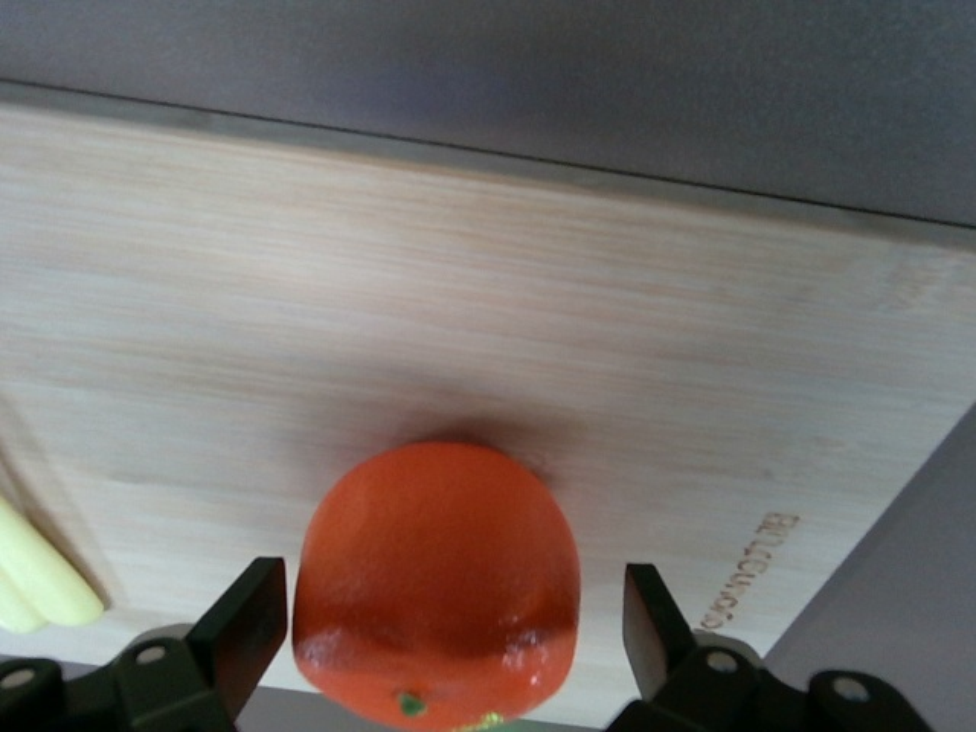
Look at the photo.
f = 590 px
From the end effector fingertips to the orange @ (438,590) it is 1.7 inches.
